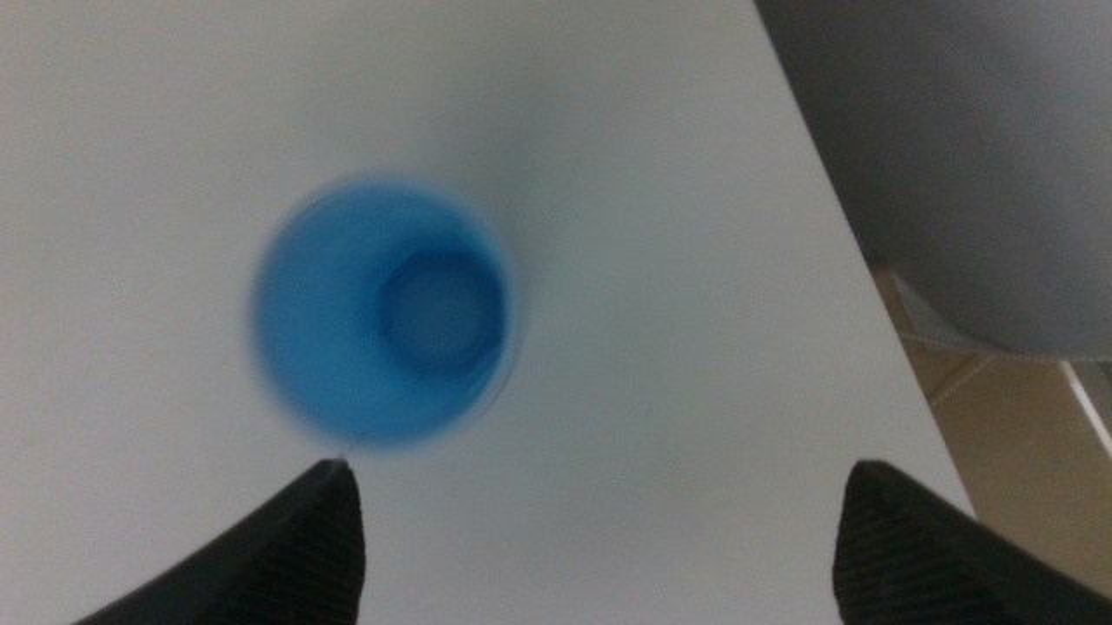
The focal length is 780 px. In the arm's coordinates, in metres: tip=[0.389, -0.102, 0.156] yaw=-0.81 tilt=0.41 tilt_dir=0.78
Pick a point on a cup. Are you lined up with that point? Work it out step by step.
Cup: pixel (386, 313)
Where the gripper would land: (579, 439)
Offset right in the image ≈ -0.065 m
Offset up in the image ≈ 0.043 m
Image right, in the arm's axes = (cos(yaw), sin(yaw)) = (cos(-0.81), sin(-0.81)) = (0.689, -0.724)
Image up, in the arm's axes = (-sin(yaw), cos(yaw)) = (0.724, 0.689)
Move = offset right × image right + offset up × image up = -0.065 × (0.689, -0.724) + 0.043 × (0.724, 0.689) = (-0.014, 0.077) m
Goal = tip + move = (0.389, -0.102) + (-0.014, 0.077) = (0.375, -0.025) m
Length of the move = √((-0.014)² + 0.077²) = 0.078 m
Lined up (within 0.02 m)? 0.078 ≥ 0.02, so no
